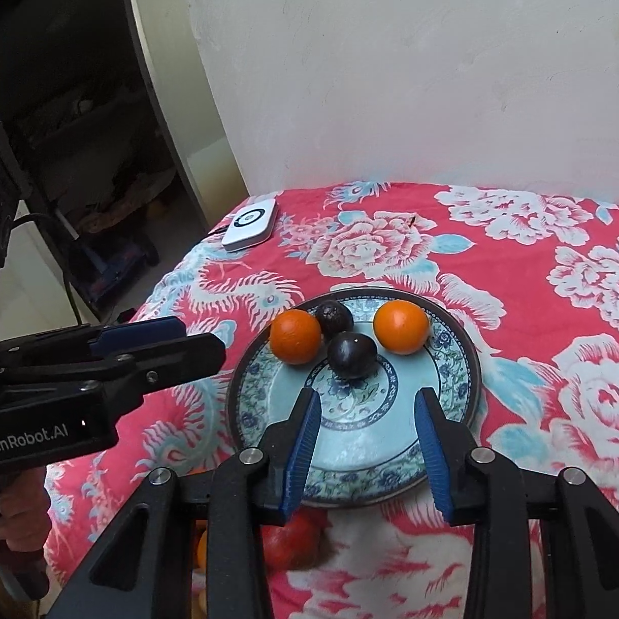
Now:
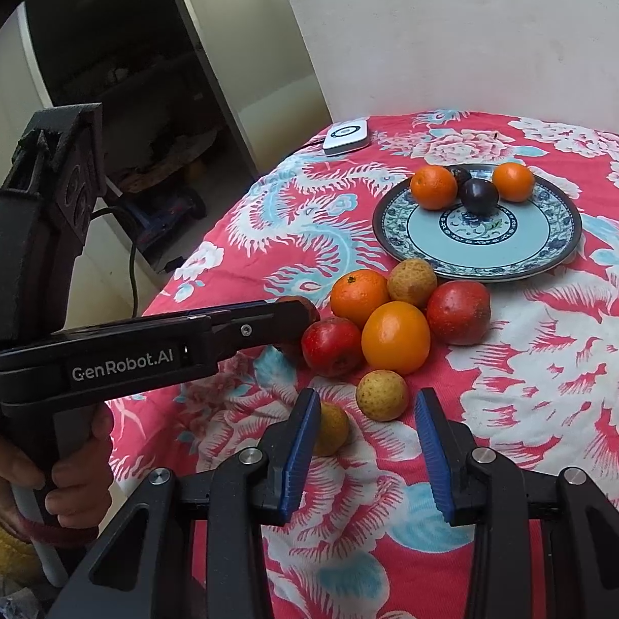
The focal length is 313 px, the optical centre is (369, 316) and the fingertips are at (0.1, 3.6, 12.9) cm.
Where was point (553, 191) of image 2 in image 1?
[456, 334]
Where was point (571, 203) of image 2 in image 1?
[476, 352]
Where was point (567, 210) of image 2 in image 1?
[468, 370]
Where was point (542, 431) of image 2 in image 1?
out of view
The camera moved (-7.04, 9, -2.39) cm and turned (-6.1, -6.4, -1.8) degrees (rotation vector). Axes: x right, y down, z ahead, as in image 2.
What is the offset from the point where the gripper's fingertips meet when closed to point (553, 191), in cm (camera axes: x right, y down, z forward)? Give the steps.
Same point in image 1: (456, 334)
Lens distortion: too large to triangulate
Estimated depth ~ 19.6 cm
Right of the camera ~ 14.1 cm
Down from the camera ~ -9.6 cm
From the fingertips = (right, down, depth) - fingertips = (14.1, -9.6, 19.6) - (0.1, 3.6, 12.9) = (14.0, -13.2, 6.7) cm
Would the fingertips close on that exact spot? no
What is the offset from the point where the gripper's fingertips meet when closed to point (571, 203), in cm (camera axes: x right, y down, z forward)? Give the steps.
Same point in image 1: (476, 352)
Lens distortion: too large to triangulate
Estimated depth ~ 17.9 cm
Right of the camera ~ 14.4 cm
Down from the camera ~ -8.1 cm
From the fingertips = (right, down, depth) - fingertips = (14.4, -8.1, 17.9) - (0.1, 3.6, 12.9) = (14.3, -11.7, 5.0) cm
Would the fingertips close on that exact spot? no
